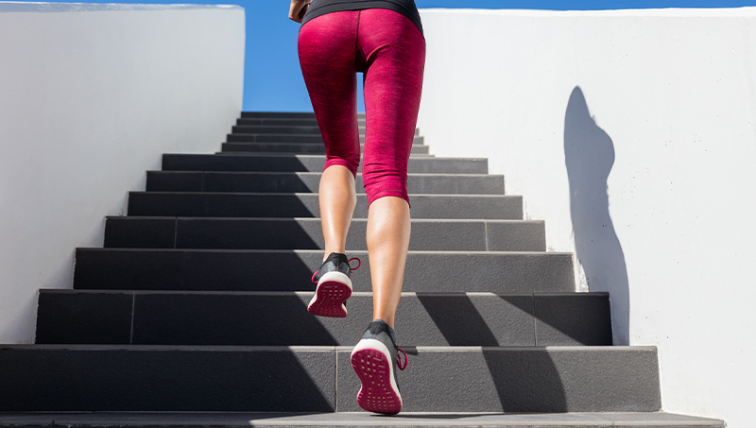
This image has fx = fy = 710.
How far away does the concrete step located at 310,328 sit from the point where this was shot? Round it. Answer: 2.5 meters
How far away does the pink leggings located at 383,92 sit from the point where this was shot? Round it. Answer: 2.0 meters
How far away does the sneaker located at 378,369 sit from the point where this was shot? Round it. Answer: 1.7 meters
How far away does the spot at pixel 369,31 sit from the point where this was shot? Round it. Answer: 2.0 meters
How far away does the spot at pixel 8,30 sit from the point where this was shot? Round it. Answer: 2.4 meters
How far away does the spot at pixel 337,38 sit from the point where this was shot? Round it. Answer: 2.0 meters
